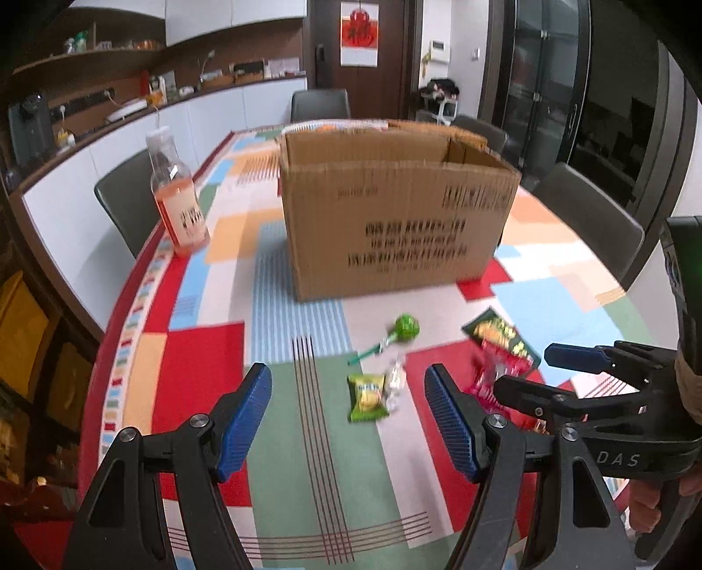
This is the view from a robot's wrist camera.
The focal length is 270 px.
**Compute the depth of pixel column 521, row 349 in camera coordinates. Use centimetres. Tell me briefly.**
Roughly 24.1 centimeters from the viewpoint.

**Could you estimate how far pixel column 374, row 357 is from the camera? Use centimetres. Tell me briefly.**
I'd say 25.2 centimeters.

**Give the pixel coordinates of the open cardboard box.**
column 395, row 219

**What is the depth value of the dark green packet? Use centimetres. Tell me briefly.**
25.4 centimeters, roughly.

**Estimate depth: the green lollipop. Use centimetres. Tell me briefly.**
Maybe 25.1 centimeters.

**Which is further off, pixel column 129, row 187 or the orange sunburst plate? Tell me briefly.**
I can't answer that: there isn't an orange sunburst plate in the photo.

